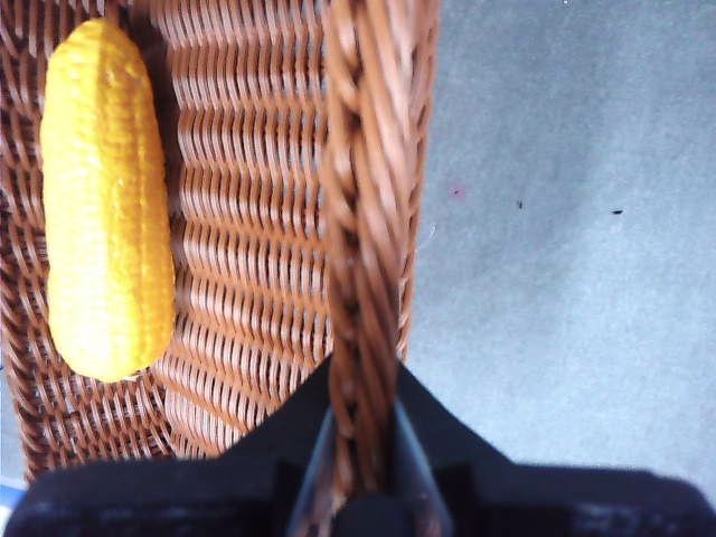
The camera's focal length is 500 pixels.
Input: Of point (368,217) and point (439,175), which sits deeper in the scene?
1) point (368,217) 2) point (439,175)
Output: 2
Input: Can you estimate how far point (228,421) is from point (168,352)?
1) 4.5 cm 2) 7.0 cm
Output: 1
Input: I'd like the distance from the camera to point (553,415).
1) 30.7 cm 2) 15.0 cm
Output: 1
